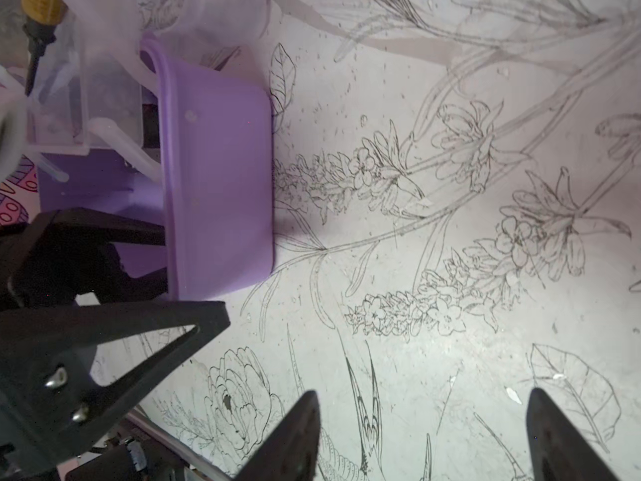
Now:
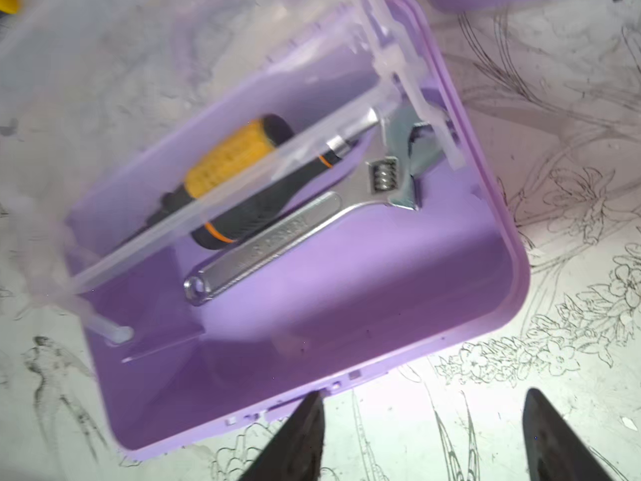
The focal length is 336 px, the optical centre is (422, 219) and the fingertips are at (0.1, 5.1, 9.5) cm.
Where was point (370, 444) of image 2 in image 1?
[301, 380]
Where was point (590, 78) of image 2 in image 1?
out of view
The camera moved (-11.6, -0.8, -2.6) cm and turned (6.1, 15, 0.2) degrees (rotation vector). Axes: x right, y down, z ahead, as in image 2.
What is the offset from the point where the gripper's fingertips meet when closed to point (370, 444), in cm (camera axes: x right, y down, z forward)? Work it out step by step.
Same point in image 1: (301, 380)
Lens distortion: small
Corrected for the turn = (301, 380) rotated by (-6.1, -15, -0.2) degrees = (176, 457)
Parallax in x = 176 − 370 = -194 px
Pixels from centre = 176 − 422 = -246 px
Depth = (focal length × move right − pixels from centre × move ahead) / parallax = (336 × (-11.6) − (-246) × (-2.6)) / (-194) = (-3897.6 − 639.6) / (-194) = -4537.2 / (-194) = 23.4 cm
Right of the camera ≈ -3.6 cm
Down from the camera ≈ 14.6 cm
From the fingertips = (right, down, depth) − fingertips = (-3.6, 14.6, 23.4) − (0.1, 5.1, 9.5) = (-3.7, 9.5, 13.9) cm
Between the fingers? no
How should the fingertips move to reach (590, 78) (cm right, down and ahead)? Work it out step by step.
Same point in image 1: out of view, so can't triangulate
Estimated depth ≈ 19.8 cm
Right of the camera ≈ 10.0 cm
Down from the camera ≈ -7.7 cm
From the fingertips = (right, down, depth) − fingertips = (10.0, -7.7, 19.8) − (0.1, 5.1, 9.5) = (9.9, -12.8, 10.3) cm
Between the fingers? no
